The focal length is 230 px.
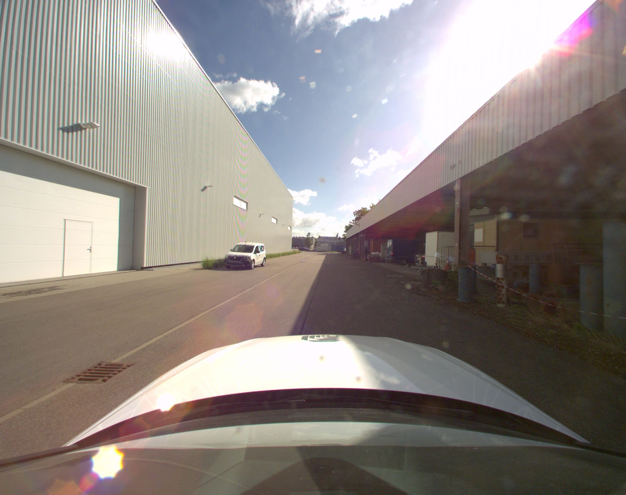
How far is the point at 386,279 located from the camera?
11.3 meters

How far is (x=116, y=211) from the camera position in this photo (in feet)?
37.8

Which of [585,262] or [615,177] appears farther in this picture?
[615,177]

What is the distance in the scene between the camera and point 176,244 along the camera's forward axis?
15137 mm

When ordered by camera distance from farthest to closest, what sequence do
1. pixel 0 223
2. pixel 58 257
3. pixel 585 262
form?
pixel 58 257, pixel 0 223, pixel 585 262

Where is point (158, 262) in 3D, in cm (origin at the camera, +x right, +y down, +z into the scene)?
(-924, 95, 1360)

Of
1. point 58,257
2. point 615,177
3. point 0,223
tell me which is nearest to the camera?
point 0,223

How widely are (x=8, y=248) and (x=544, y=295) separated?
15.9 metres

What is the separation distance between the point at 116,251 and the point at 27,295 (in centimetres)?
575

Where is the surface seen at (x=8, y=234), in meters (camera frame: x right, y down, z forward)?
(-10.12, -0.37, 7.67)

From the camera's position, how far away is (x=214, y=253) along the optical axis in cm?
2024

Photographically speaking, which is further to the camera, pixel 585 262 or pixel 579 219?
pixel 579 219

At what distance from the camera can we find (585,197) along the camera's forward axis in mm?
13805

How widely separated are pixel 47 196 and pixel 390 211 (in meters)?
17.4

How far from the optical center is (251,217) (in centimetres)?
2935

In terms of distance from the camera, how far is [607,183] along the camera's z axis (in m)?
11.1

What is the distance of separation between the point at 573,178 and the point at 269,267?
713 inches

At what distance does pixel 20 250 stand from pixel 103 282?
2.61 meters

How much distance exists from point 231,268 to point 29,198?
9.18 metres

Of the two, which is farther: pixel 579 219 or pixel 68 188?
pixel 68 188

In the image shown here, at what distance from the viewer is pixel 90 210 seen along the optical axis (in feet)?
33.8

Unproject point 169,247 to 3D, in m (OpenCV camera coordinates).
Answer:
(-9.16, 0.09, 14.49)

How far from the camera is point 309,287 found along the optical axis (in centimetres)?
894
